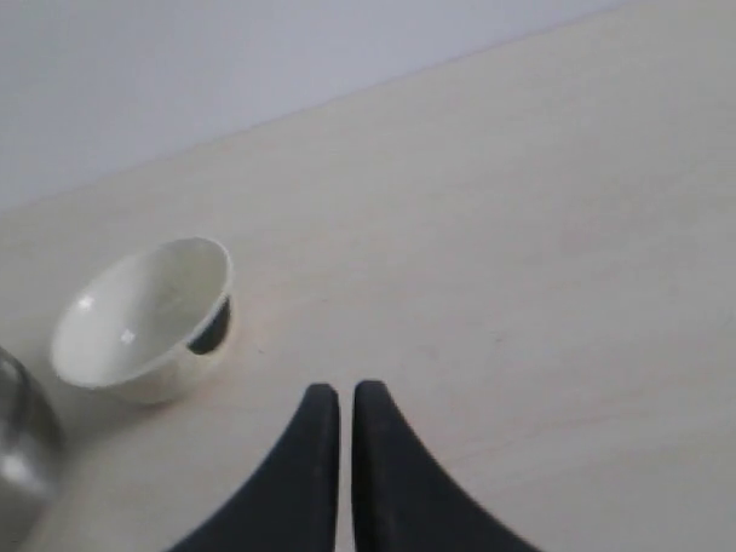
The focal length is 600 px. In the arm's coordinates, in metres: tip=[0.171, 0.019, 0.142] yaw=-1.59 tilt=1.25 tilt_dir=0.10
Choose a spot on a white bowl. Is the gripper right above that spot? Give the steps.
White bowl: pixel (139, 338)
Where the gripper would land: below the image
Offset right in the image ≈ -0.203 m
Offset up in the image ≈ 0.222 m
Image right, in the arm's axes = (cos(yaw), sin(yaw)) = (cos(-1.59), sin(-1.59)) = (-0.019, -1.000)
Image up, in the arm's axes = (-sin(yaw), cos(yaw)) = (1.000, -0.019)
Move = offset right × image right + offset up × image up = -0.203 × (-0.019, -1.000) + 0.222 × (1.000, -0.019) = (0.226, 0.199) m
Target = tip + move = (0.171, 0.019) + (0.226, 0.199) = (0.397, 0.218) m
Distance to move = √(0.226² + 0.199²) = 0.301 m
Lined up (within 0.02 m)? 0.301 ≥ 0.02, so no
